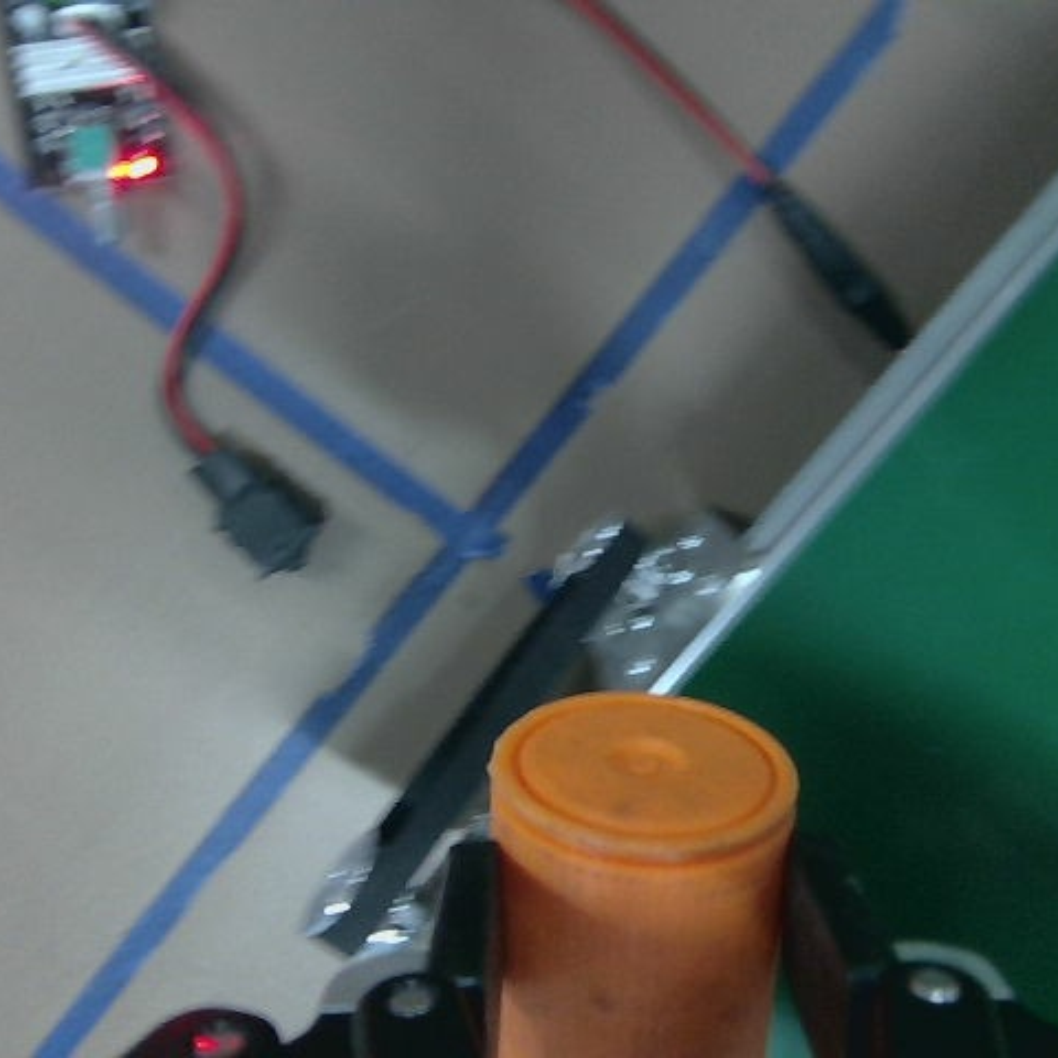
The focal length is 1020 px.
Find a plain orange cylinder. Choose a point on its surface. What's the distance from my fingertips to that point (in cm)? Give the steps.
Where the fingertips would meet: pixel (638, 899), depth ~ 16.0 cm
Plain orange cylinder: pixel (644, 810), depth ~ 13.9 cm
Ahead = object depth - fingertip depth = 13.9 - 16.0 = -2.1 cm
Right of the fingertips ~ -0.1 cm
Down from the fingertips ~ -2.0 cm
Total distance = sqrt(ahead**2 + right**2 + down**2) = sqrt((-2.1)**2 + (-0.1)**2 + (-2.0)**2) = 2.9 cm
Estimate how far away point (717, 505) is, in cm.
29.7
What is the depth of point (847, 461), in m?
0.23
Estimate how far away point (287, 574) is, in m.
0.29
